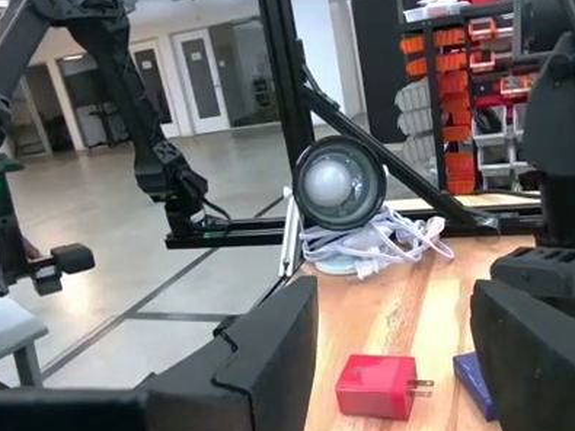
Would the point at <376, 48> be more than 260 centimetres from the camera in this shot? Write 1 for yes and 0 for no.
1

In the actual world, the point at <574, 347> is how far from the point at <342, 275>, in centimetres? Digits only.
54

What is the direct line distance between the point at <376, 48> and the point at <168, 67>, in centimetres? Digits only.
242

